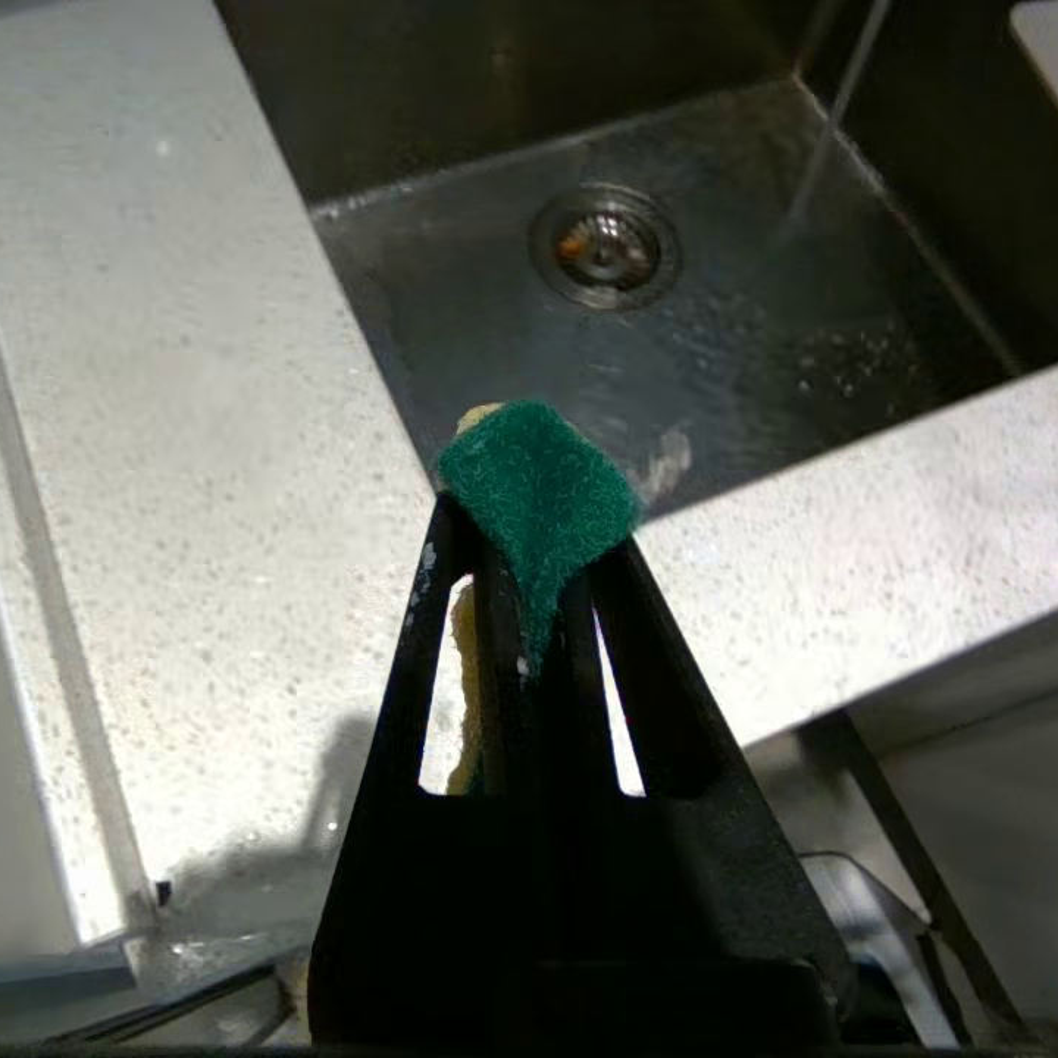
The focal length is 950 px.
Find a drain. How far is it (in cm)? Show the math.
Position in the image: (604, 247)
Endpoints: (531, 246), (678, 246)
Size in the image = 678 − 531 = 147 px
Real size ≈ 11.9 cm
Depth = focal length × real size ÷ size in the image = 950 × 11.9 ÷ 147 = 76.9 cm
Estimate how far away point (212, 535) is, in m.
0.382
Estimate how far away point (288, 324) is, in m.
0.427
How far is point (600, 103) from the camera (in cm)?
76.9
